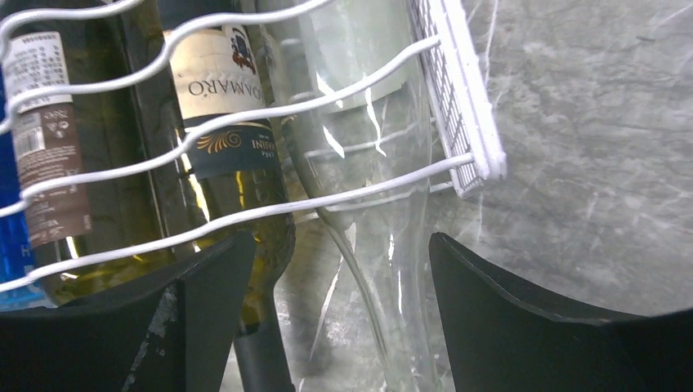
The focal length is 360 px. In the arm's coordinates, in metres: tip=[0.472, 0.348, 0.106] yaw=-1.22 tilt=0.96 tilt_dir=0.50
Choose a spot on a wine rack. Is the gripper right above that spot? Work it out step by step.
Wine rack: pixel (487, 167)
Spot straight below the gripper: (375, 231)
Gap right in the picture ≈ 0.053 m
Gap up in the picture ≈ 0.021 m
Picture right, in the arm's axes = (cos(yaw), sin(yaw)) = (cos(-1.22), sin(-1.22)) = (0.344, -0.939)
Picture up, in the arm's axes = (-sin(yaw), cos(yaw)) = (0.939, 0.344)
Move = gap right × picture right + gap up × picture up = 0.053 × (0.344, -0.939) + 0.021 × (0.939, 0.344) = (0.038, -0.043) m
Target = tip + move = (0.472, 0.348) + (0.038, -0.043) = (0.510, 0.305) m
Distance to move = √(0.038² + (-0.043)²) = 0.057 m
Lined up (within 0.02 m)? 0.057 ≥ 0.02, so no
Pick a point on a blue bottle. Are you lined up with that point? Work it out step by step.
Blue bottle: pixel (27, 297)
Spot straight below the gripper: (375, 231)
Gap right in the picture ≈ -0.236 m
Gap up in the picture ≈ -0.046 m
Picture right, in the arm's axes = (cos(yaw), sin(yaw)) = (cos(-1.22), sin(-1.22)) = (0.344, -0.939)
Picture up, in the arm's axes = (-sin(yaw), cos(yaw)) = (0.939, 0.344)
Move = gap right × picture right + gap up × picture up = -0.236 × (0.344, -0.939) + (-0.046) × (0.939, 0.344) = (-0.124, 0.206) m
Target = tip + move = (0.472, 0.348) + (-0.124, 0.206) = (0.348, 0.554) m
Distance to move = √((-0.124)² + 0.206²) = 0.240 m
Lined up (within 0.02 m)? 0.240 ≥ 0.02, so no
